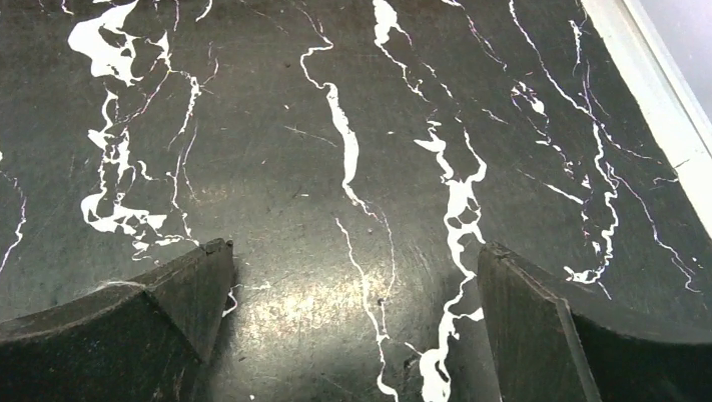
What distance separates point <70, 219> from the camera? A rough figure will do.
164 millimetres

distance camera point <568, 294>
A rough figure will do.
92 millimetres

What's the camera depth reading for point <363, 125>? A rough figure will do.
190 millimetres

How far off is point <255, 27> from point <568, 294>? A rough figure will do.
175 millimetres

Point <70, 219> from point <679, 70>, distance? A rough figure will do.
328 millimetres

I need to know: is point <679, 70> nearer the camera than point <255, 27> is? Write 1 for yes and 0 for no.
0

